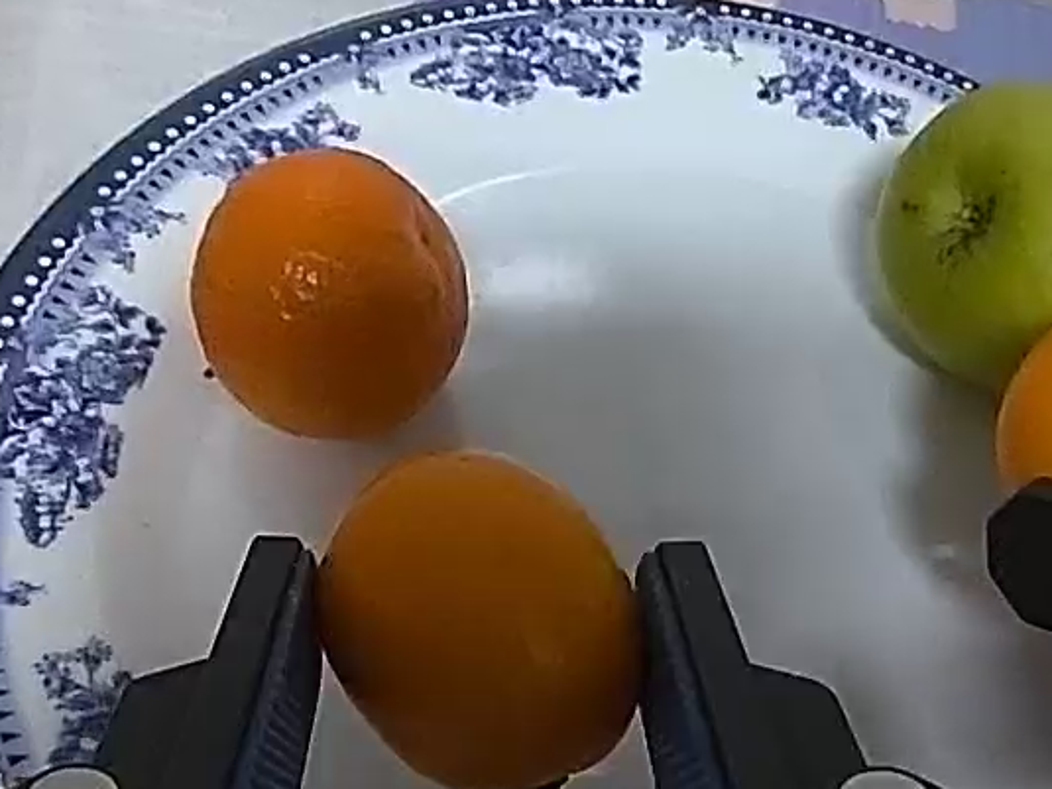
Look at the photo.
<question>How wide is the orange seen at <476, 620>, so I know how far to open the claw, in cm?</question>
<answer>2.9 centimeters.</answer>
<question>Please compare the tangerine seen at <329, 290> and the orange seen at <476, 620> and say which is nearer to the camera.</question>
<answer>The orange.</answer>
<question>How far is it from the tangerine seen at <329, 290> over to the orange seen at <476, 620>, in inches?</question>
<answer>2.4 inches.</answer>
